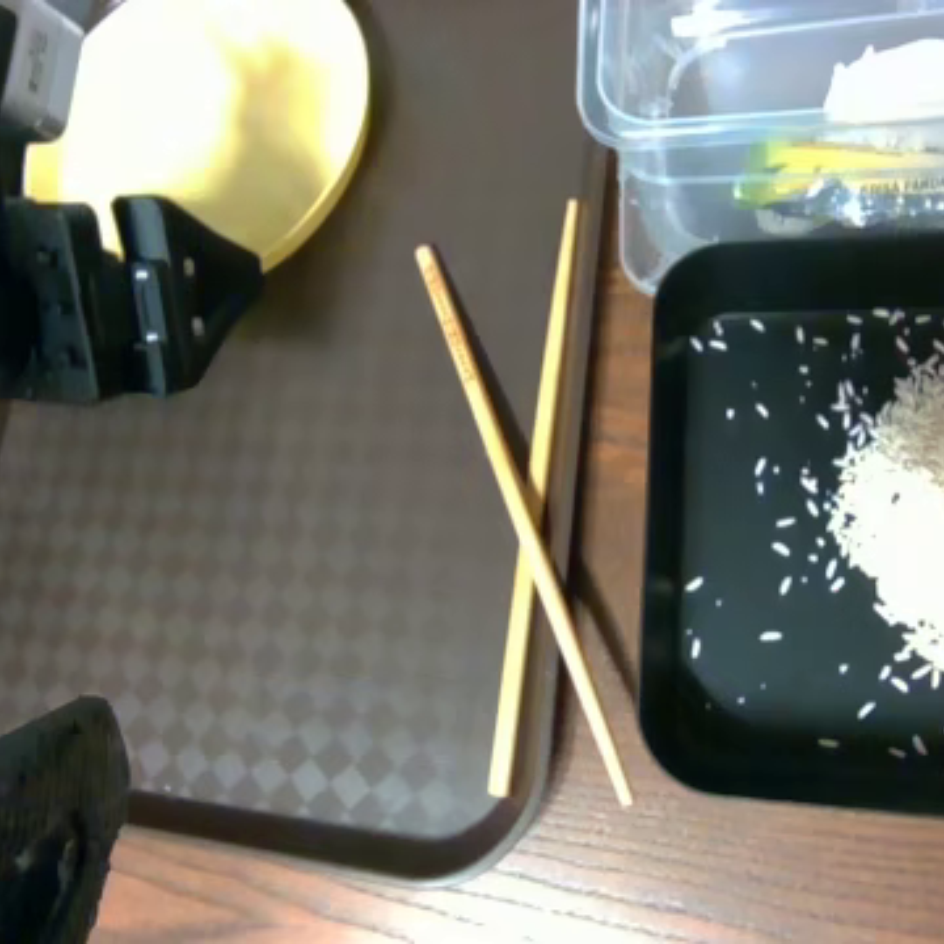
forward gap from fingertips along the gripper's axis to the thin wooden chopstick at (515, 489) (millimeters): 225
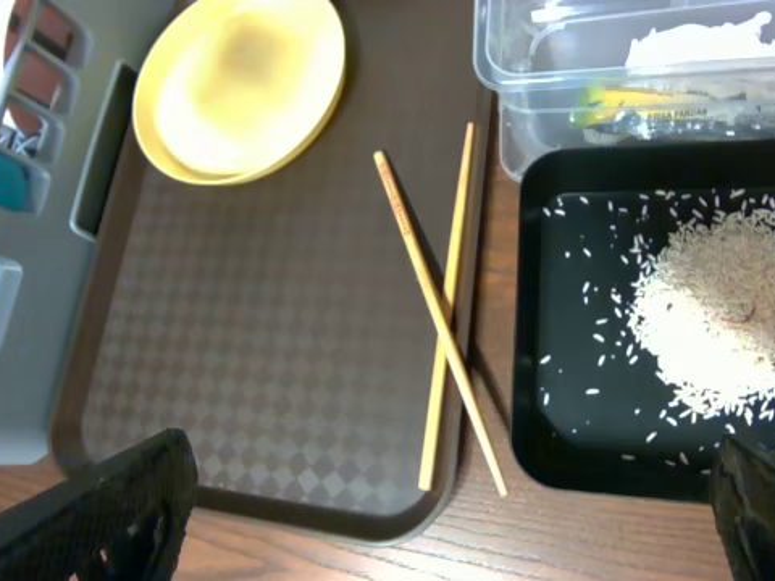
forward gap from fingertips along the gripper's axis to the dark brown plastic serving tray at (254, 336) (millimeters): 244
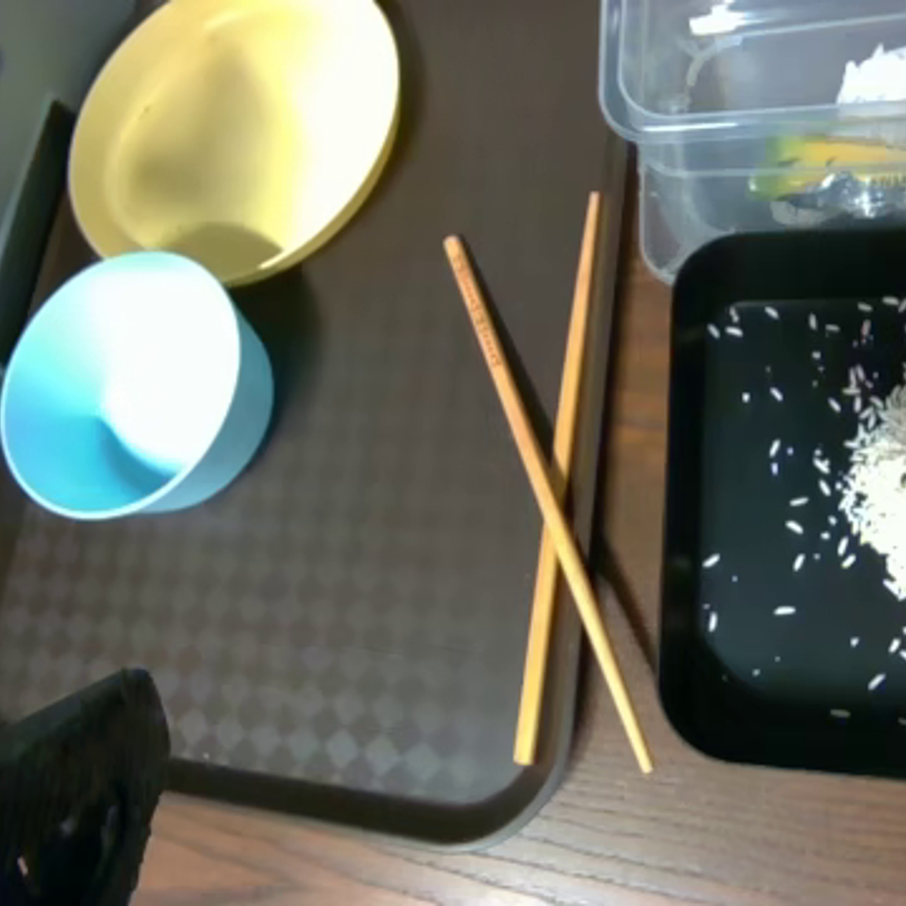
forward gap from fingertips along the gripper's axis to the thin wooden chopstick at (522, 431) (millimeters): 235
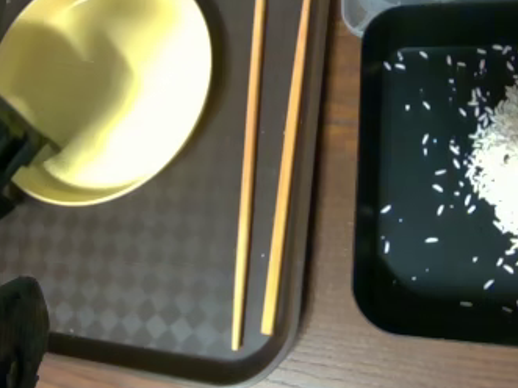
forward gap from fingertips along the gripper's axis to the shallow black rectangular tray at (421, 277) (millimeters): 166
